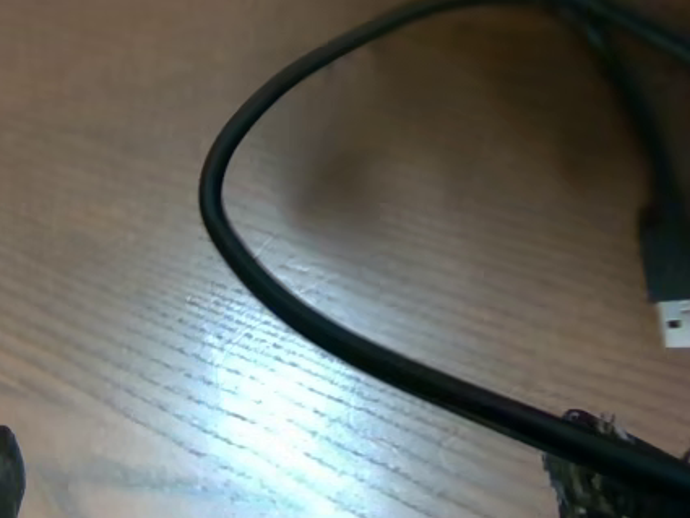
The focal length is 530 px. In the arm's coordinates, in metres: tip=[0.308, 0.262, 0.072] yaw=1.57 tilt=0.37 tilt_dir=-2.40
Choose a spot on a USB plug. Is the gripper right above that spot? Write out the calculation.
USB plug: pixel (687, 288)
Spot straight below the gripper: (335, 353)
Offset right in the image ≈ 0.096 m
Offset up in the image ≈ 0.027 m
Image right, in the arm's axes = (cos(yaw), sin(yaw)) = (cos(1.57), sin(1.57)) = (0.001, 1.000)
Image up, in the arm's axes = (-sin(yaw), cos(yaw)) = (-1.000, 0.001)
Move = offset right × image right + offset up × image up = 0.096 × (0.001, 1.000) + 0.027 × (-1.000, 0.001) = (-0.027, 0.096) m
Target = tip + move = (0.308, 0.262) + (-0.027, 0.096) = (0.281, 0.358) m
Distance to move = √((-0.027)² + 0.096²) = 0.100 m
Lined up (within 0.02 m)? 0.100 ≥ 0.02, so no
